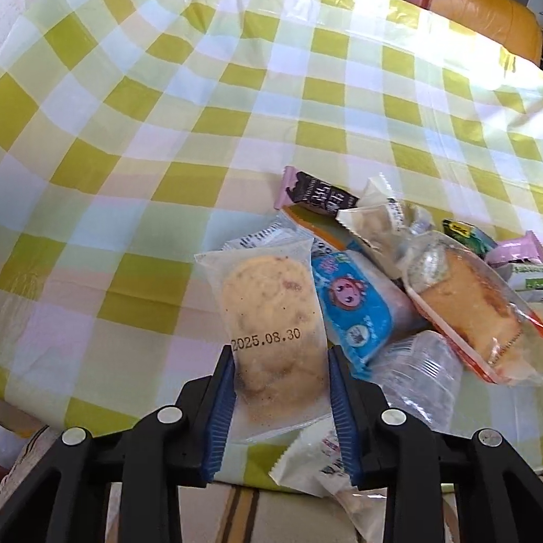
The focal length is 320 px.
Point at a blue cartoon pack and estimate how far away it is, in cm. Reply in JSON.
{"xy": [364, 307], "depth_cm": 16.8}
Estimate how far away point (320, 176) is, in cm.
29.6
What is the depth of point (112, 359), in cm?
17.8
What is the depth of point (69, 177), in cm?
24.7
